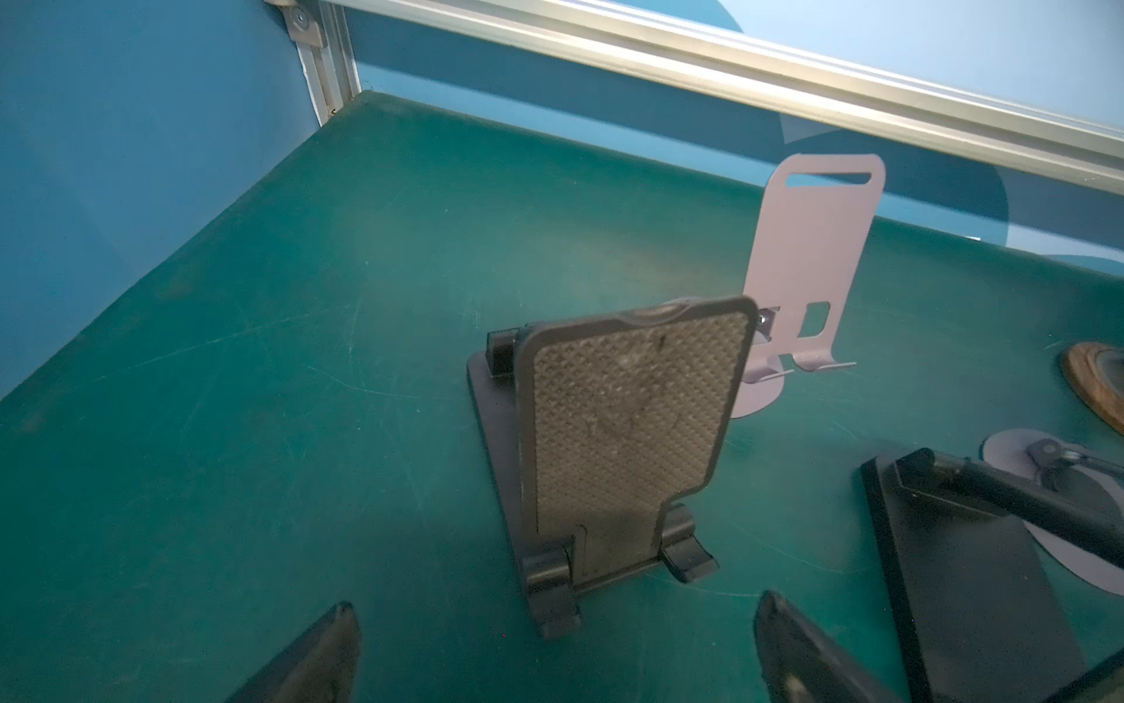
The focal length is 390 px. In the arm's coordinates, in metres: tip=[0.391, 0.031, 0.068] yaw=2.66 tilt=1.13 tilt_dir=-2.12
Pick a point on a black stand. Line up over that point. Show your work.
Black stand: at (552, 594)
Where the gripper would land: (527, 649)
Offset right in the picture ≈ 0.006 m
Offset up in the picture ≈ 0.013 m
Picture right, in the arm's axes = (cos(yaw), sin(yaw)) = (cos(2.66), sin(2.66)) = (-0.886, 0.463)
Picture up, in the arm's axes = (-sin(yaw), cos(yaw)) = (-0.463, -0.886)
Move = offset right * picture right + offset up * picture up = 0.006 * (-0.886, 0.463) + 0.013 * (-0.463, -0.886) = (-0.011, -0.009) m
Target = tip + move = (0.391, 0.031) + (-0.011, -0.009) = (0.380, 0.022) m
Length of the move = sqrt((-0.011)^2 + (-0.009)^2) = 0.014 m
Lined up to begin with (within 0.02 m)? 0.014 < 0.02, so yes
